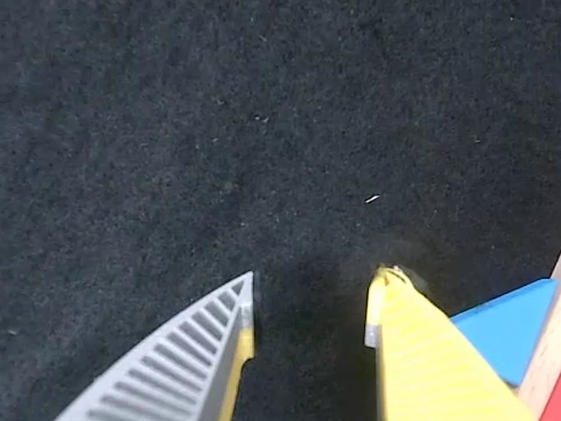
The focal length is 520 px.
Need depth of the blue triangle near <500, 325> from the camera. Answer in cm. 15.3
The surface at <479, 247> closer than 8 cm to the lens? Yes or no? no
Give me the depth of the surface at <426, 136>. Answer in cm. 16.0
